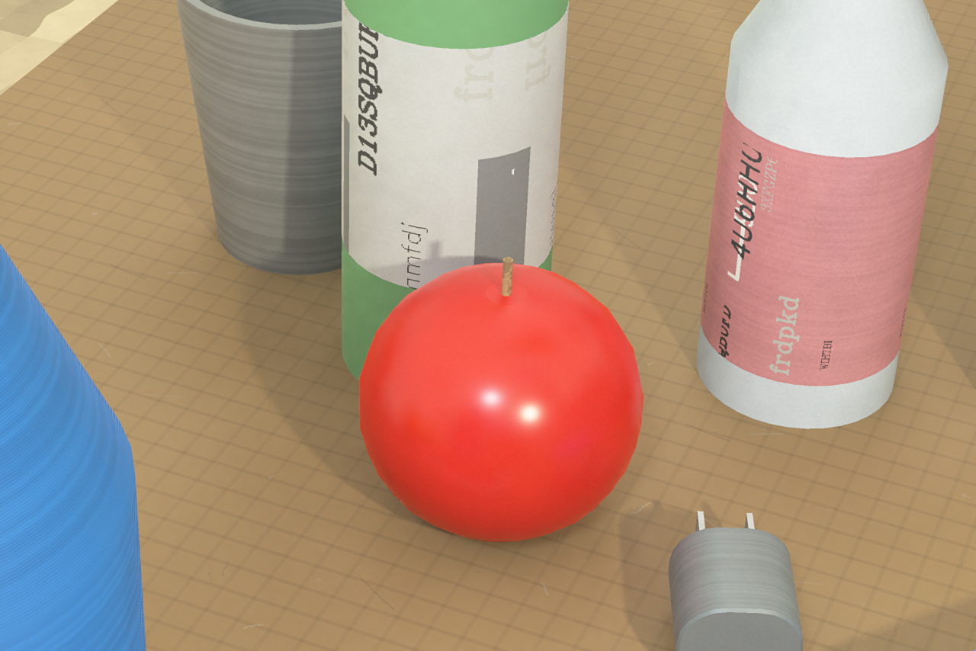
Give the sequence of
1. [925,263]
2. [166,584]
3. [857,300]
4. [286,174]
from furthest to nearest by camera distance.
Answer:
[925,263], [286,174], [857,300], [166,584]

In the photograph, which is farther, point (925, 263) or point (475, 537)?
point (925, 263)

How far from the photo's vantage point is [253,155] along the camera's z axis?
683 mm

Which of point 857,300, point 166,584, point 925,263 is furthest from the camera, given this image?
point 925,263

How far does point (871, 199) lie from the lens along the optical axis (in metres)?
0.615

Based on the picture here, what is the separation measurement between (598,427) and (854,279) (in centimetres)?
9.6

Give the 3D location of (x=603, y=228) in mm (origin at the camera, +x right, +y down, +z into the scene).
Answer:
(37, -31, 739)

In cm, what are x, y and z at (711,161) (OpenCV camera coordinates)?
(7.4, -5.5, 77.6)

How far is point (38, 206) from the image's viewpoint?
0.737m

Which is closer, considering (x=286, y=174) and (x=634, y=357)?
(x=634, y=357)

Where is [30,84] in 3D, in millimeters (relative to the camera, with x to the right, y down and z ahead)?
(-158, -83, 801)

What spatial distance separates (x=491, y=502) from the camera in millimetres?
577

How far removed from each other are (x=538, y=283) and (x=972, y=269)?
195mm

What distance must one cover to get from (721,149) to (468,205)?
0.239ft

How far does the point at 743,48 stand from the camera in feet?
2.015

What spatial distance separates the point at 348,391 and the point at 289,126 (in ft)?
0.260

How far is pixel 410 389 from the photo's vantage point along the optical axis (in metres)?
0.576

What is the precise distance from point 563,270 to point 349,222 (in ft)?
0.324

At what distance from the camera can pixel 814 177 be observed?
611 mm

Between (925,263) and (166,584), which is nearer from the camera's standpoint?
(166,584)

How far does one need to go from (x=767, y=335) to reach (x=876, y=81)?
8.3 cm

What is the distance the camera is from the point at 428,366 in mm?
575

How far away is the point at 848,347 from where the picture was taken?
64.2 centimetres
